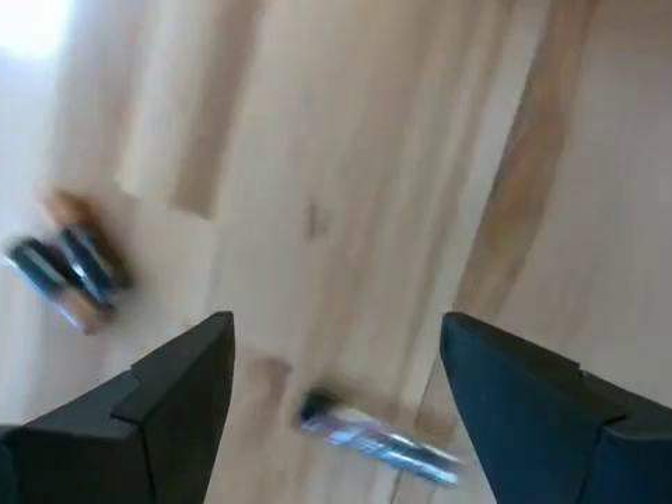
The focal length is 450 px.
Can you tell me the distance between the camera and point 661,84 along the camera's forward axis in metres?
0.124

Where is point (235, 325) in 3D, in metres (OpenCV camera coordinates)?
(-0.036, 0.026, 0.161)

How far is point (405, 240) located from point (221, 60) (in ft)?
0.290

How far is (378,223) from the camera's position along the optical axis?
0.145 metres

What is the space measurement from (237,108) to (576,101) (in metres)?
0.104

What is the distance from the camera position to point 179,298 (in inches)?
6.53

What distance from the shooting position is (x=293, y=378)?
0.156 meters

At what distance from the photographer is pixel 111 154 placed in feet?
0.558

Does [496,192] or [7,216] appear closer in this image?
[496,192]

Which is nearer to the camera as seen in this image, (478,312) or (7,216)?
(478,312)

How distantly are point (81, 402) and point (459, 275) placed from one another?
0.357 ft

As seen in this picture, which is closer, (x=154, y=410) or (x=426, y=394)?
(x=154, y=410)

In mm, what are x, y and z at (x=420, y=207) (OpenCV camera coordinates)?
(26, -14, 141)

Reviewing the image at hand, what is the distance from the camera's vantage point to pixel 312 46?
5.78 inches

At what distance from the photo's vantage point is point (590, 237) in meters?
0.130

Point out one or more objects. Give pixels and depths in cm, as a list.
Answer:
- silvery battery (378, 441): 15.0 cm

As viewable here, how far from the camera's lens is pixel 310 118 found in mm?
149

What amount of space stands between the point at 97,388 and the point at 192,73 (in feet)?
0.419
